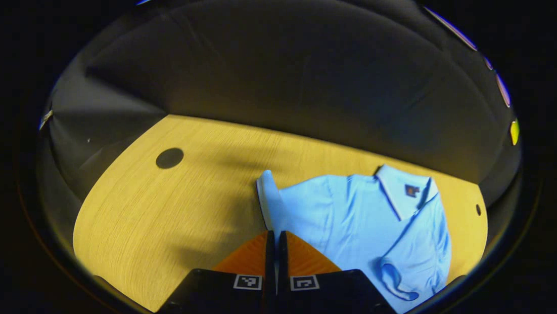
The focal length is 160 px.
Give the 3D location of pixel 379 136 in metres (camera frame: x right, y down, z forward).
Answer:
(0.196, -0.046, 0.270)

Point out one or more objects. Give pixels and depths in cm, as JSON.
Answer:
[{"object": "sleeve", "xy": [269, 195], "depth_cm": 19.7}, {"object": "wooden worktop", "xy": [157, 219], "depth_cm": 16.8}, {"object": "light blue shirt", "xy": [360, 223], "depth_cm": 20.3}]

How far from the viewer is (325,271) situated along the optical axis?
0.07 m

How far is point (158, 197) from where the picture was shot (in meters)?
0.19

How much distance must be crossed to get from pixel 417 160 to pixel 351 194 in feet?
0.79

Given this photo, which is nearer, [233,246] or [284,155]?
[233,246]

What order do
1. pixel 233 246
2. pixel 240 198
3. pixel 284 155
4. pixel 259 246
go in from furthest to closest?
1. pixel 284 155
2. pixel 240 198
3. pixel 233 246
4. pixel 259 246

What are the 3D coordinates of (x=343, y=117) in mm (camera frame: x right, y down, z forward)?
(111, -78, 255)

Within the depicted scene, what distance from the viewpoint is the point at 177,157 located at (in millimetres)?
254

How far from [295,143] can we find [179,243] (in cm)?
27.8

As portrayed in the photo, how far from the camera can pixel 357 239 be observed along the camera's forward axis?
0.18 meters

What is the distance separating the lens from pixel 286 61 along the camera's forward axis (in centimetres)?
18.8

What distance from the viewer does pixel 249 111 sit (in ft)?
0.95

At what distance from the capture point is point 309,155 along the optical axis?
29.4 centimetres

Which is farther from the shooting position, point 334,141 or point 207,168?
point 334,141

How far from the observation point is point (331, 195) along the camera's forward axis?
234 mm

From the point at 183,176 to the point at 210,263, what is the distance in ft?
0.51

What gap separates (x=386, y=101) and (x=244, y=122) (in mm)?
270
